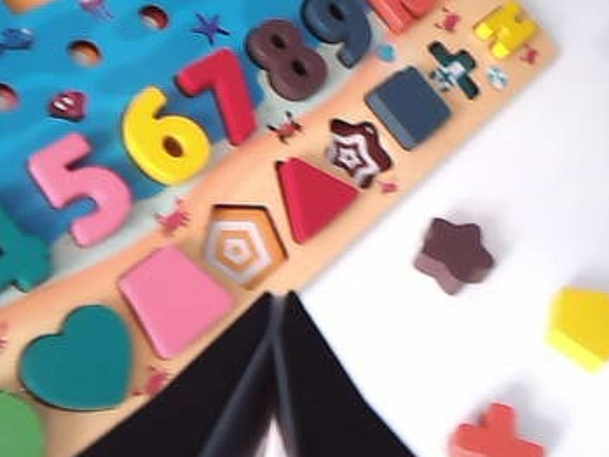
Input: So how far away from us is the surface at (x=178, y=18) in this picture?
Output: It's 370 millimetres away.
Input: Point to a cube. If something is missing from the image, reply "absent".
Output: (x=409, y=105)
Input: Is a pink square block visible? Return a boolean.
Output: true
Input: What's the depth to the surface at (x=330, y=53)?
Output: Close to 400 millimetres.
